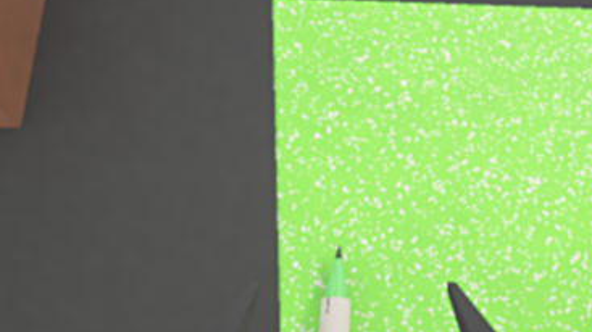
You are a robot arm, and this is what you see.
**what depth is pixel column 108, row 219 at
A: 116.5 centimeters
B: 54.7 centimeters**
A

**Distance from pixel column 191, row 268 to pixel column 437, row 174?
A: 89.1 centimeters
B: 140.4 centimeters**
A

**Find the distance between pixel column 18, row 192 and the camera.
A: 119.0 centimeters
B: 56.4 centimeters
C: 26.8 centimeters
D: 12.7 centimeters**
A

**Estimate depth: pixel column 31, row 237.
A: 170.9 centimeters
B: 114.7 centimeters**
B

